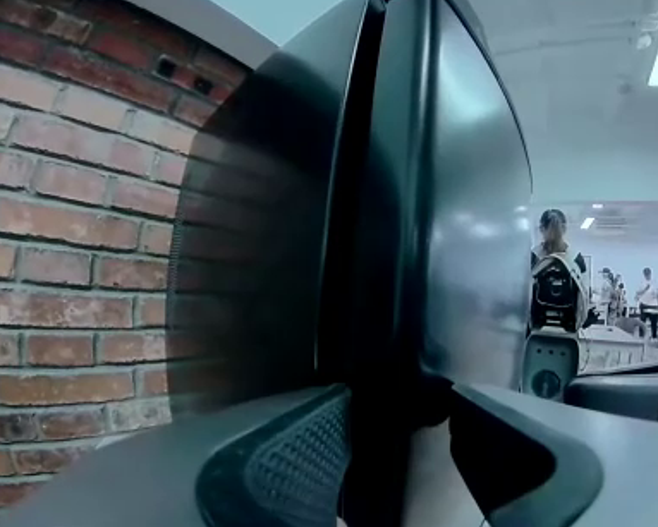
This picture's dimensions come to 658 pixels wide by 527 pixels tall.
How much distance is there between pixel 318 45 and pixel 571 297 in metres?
1.438

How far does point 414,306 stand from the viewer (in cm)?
8.4

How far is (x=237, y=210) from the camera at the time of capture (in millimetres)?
160

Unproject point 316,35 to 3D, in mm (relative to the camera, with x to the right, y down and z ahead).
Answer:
(-15, -135, 127)

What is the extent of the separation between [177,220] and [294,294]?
0.242 m

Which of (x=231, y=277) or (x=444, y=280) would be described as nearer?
(x=444, y=280)

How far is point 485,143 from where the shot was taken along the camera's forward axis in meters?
0.109

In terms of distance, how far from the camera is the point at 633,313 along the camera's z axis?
7.536ft

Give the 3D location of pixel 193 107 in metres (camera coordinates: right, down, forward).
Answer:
(-0.261, -0.278, 0.430)

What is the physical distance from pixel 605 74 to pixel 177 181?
3065mm

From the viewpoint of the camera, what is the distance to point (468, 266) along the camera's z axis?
0.103 metres

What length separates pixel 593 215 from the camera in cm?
286.7

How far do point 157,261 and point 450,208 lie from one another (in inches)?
18.49

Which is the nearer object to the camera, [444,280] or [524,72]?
[444,280]

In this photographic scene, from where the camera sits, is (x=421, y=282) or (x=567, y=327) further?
(x=567, y=327)

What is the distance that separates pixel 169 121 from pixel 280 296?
1.528 feet

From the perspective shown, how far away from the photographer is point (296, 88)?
0.430 ft

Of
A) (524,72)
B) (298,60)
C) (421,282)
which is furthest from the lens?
(524,72)

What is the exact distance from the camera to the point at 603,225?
109.12 inches

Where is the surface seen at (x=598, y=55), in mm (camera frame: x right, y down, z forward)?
(2024, -1728, 994)

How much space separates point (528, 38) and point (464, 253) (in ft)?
7.303

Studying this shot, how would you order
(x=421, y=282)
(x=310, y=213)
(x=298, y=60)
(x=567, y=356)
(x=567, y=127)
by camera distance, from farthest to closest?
(x=567, y=127) > (x=567, y=356) > (x=298, y=60) > (x=310, y=213) > (x=421, y=282)

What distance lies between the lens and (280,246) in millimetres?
125
